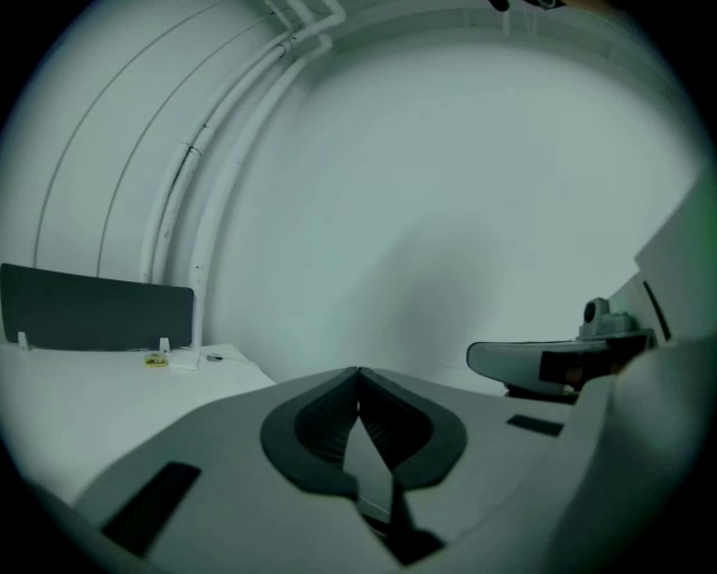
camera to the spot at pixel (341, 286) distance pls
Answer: 541 mm
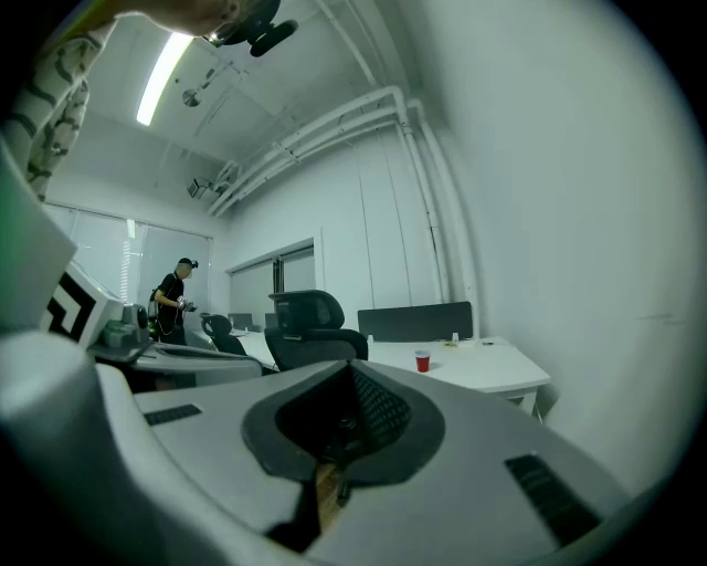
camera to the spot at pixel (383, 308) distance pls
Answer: 1186 mm
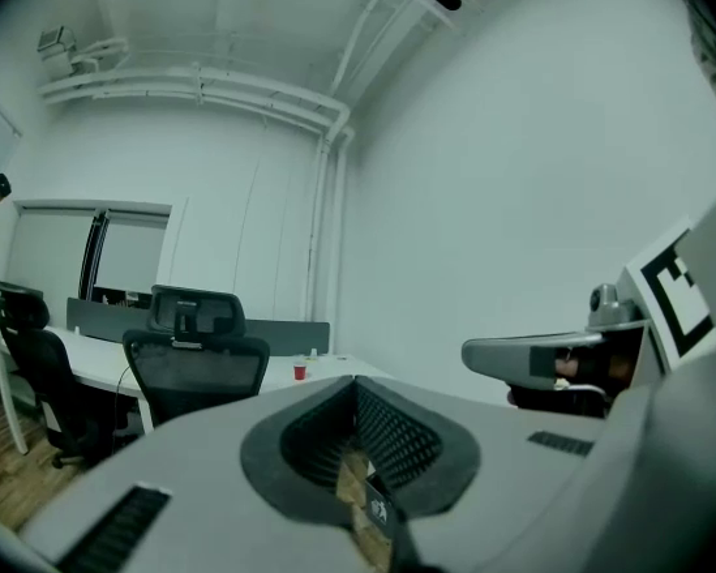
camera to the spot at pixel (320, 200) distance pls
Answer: 1577 mm
